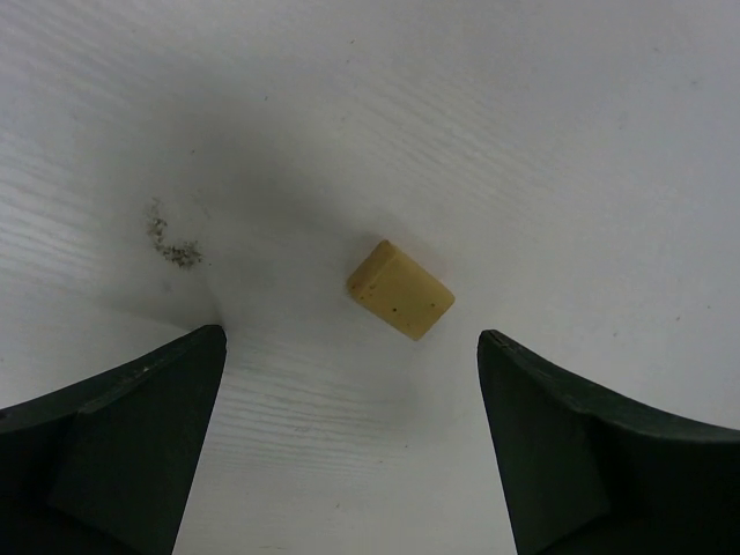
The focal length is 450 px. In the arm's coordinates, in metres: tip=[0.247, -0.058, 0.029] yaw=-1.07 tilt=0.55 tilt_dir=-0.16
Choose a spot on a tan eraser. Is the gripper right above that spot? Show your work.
Tan eraser: at (400, 289)
Where the gripper would land: (336, 315)
Gap right in the picture ~ 0.019 m
Gap up in the picture ~ 0.014 m
Picture right, in the arm's axes = (cos(yaw), sin(yaw)) = (cos(-1.07), sin(-1.07)) = (0.480, -0.877)
Picture up, in the arm's axes = (-sin(yaw), cos(yaw)) = (0.877, 0.480)
Move = gap right * picture right + gap up * picture up = 0.019 * (0.480, -0.877) + 0.014 * (0.877, 0.480) = (0.021, -0.010) m
New position = tip + move = (0.247, -0.058) + (0.021, -0.010) = (0.268, -0.068) m
Length of the move = sqrt(0.021**2 + (-0.010)**2) = 0.023 m
Lined up (within 0.02 m)? 0.023 >= 0.02, so no
